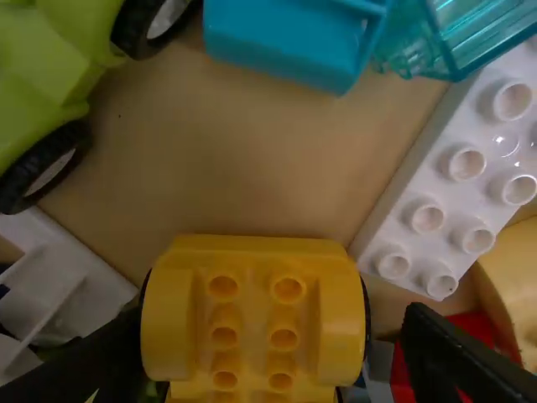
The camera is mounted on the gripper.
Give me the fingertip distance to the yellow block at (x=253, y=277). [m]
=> around 0.02 metres
